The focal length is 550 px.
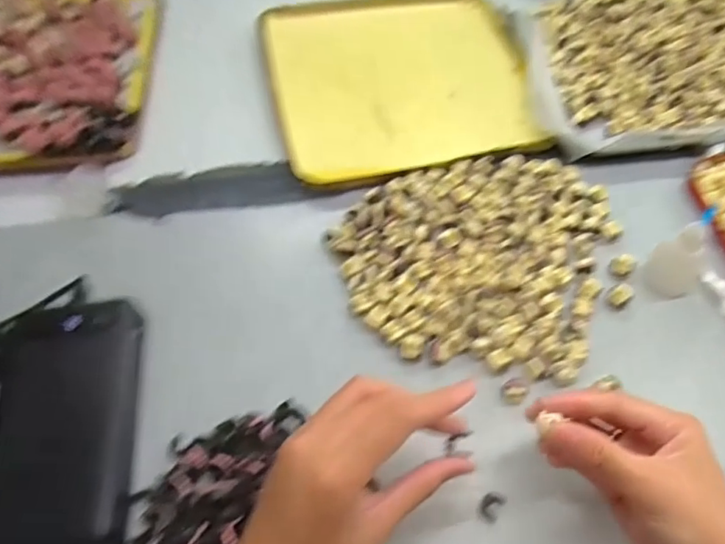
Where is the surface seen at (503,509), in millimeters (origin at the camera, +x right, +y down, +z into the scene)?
(87, 145, 318)

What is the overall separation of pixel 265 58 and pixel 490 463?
42.7 cm

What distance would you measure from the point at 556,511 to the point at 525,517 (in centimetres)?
1.9

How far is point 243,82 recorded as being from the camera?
55.6 centimetres

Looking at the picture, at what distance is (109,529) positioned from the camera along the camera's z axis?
32.4cm

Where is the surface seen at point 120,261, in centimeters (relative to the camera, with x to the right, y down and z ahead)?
(-17.1, -0.6, 44.1)

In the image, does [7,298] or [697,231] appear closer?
[697,231]

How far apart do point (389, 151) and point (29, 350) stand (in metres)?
0.291

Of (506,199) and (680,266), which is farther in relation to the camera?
(506,199)

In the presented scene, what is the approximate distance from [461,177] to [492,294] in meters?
0.118

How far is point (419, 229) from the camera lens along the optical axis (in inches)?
16.85

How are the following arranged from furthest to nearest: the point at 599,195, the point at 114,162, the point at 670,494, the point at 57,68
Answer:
the point at 57,68
the point at 114,162
the point at 599,195
the point at 670,494

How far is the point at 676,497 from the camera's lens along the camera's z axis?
0.783 ft

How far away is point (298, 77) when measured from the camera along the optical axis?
1.767 ft

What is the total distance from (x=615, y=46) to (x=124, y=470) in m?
0.546

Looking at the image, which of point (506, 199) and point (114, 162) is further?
point (114, 162)

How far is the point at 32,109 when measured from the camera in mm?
524

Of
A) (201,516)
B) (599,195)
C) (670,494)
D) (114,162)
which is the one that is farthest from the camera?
(114,162)

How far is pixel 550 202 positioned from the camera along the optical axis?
433 mm

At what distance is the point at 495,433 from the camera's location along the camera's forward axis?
0.346 meters

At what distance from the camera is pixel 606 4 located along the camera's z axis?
56.4 cm

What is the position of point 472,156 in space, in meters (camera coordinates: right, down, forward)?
(0.096, -0.099, 0.466)

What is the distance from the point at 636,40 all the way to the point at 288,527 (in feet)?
1.765
